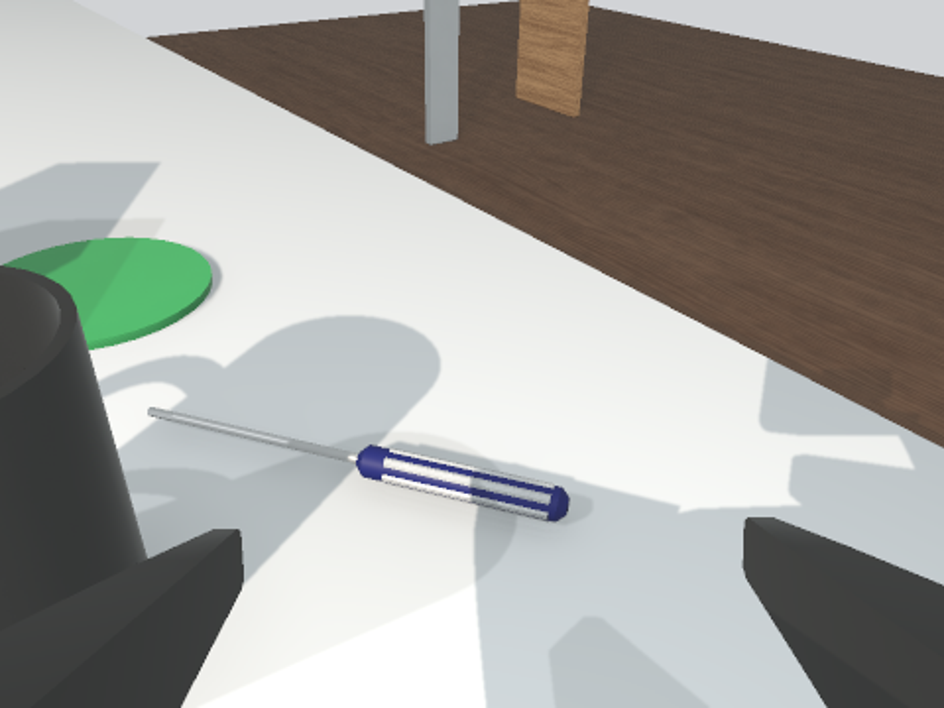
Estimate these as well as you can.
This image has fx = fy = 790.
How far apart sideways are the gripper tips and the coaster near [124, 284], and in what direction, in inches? Approximately 6.2 in to the left.
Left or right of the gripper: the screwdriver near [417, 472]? left
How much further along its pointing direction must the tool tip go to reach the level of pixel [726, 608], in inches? About 2.7 in.
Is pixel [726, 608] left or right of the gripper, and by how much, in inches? It comes to 2.5 in to the right.
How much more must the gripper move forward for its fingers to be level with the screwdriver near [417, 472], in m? The screwdriver near [417, 472]: 0.103 m.
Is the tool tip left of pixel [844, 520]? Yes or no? Yes.
